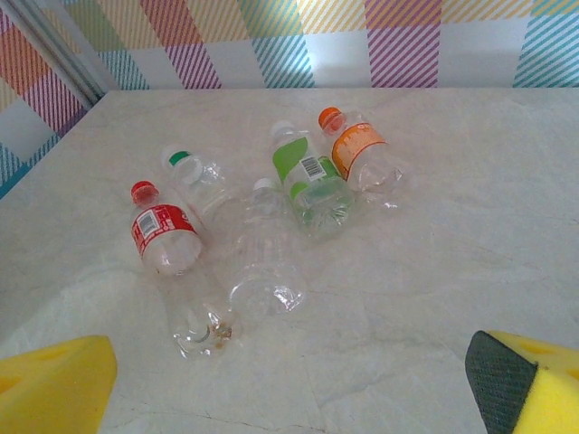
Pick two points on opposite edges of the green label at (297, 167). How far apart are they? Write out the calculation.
Real span ≈ 4.9 cm
Edge pixels: (279, 177), (322, 155)
Span in pixels = √((322 - 279)² + (177 - 155)²) = 48 px
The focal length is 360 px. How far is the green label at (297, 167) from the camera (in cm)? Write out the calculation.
Depth = focal length · real span / span in pixels = 360 · 4.9 / 48 = 36.8 cm
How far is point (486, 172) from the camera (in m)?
0.363
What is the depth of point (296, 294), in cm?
29.8
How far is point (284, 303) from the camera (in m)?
0.301
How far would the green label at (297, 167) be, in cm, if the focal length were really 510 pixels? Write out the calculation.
Depth = focal length · real span / span in pixels = 510 · 4.9 / 48 = 52.1 cm
